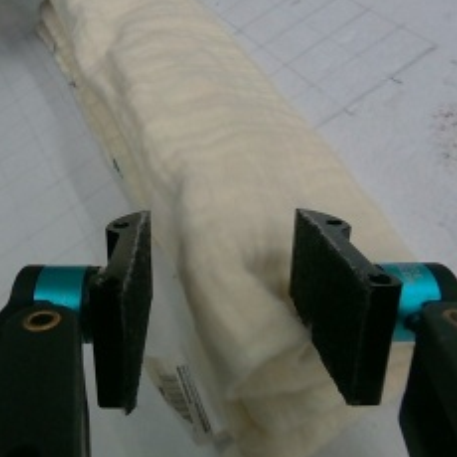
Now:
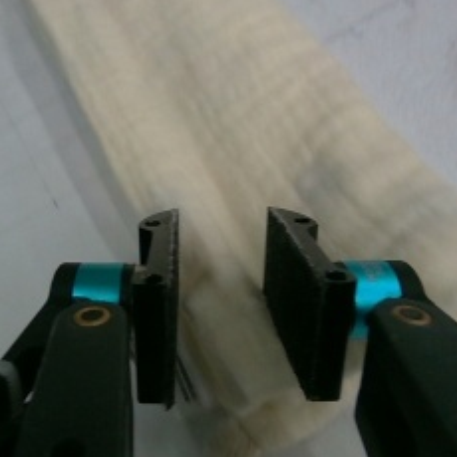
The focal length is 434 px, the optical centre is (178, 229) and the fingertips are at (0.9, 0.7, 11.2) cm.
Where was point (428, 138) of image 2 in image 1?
[413, 202]
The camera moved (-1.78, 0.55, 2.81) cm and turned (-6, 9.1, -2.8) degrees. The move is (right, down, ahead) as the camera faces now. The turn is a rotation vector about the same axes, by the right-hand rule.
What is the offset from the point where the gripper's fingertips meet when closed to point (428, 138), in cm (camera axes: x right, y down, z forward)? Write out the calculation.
In image 1: (413, 202)
Lens distortion: small
Corrected for the turn = (413, 202) rotated by (6, -9.1, 2.8) degrees = (334, 169)
Parallax in x = 334 - 428 = -94 px
Pixels from centre = 334 - 178 = 156 px
Depth = (focal length × move right - pixels from centre × move ahead) / parallax = (434 × (-1.78) - 156 × 2.81) / (-94) = (-772.52 - 438.36) / (-94) = -1210.88 / (-94) = 12.9 cm
Right of the camera = (x - centre x) × depth / focal length = (428 - 178) × 12.9 / 434 = 7.4 cm
Down from the camera = (y - centre y) × depth / focal length = (138 - 229) × 12.9 / 434 = -2.7 cm
Offset = (right, down, depth) - fingertips = (7.4, -2.7, 12.9) - (0.9, 0.7, 11.2) = (6.5, -3.4, 1.7) cm
Between the fingers? no
